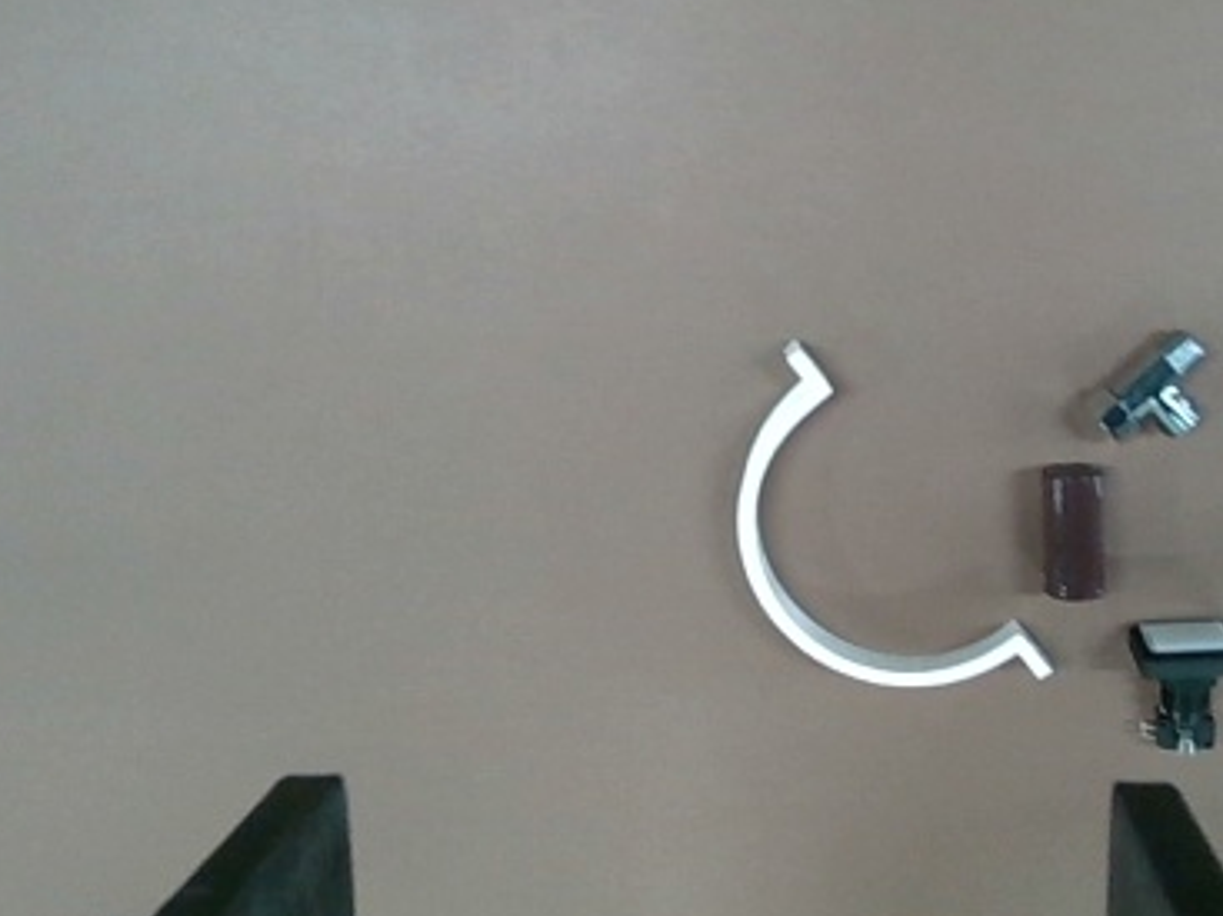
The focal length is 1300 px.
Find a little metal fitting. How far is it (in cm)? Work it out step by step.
Pixel: (1151, 394)
Endpoints: (1153, 344), (1153, 428)
Size in the image = 428 - 344 = 84 px
Physical size ≈ 4.0 cm
Distance = focal length × physical size / size in the image = 1300 × 4.0 / 84 = 61.9 cm
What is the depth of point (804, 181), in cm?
60.8
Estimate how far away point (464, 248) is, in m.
0.614
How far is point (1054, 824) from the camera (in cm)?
65.2
